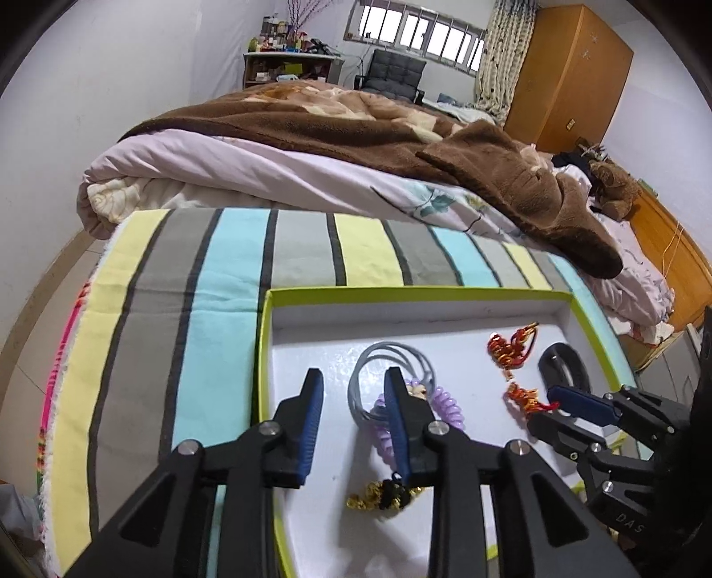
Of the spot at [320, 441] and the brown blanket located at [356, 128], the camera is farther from the brown blanket located at [356, 128].
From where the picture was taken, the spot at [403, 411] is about 0.090 meters away.
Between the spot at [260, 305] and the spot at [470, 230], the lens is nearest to the spot at [260, 305].
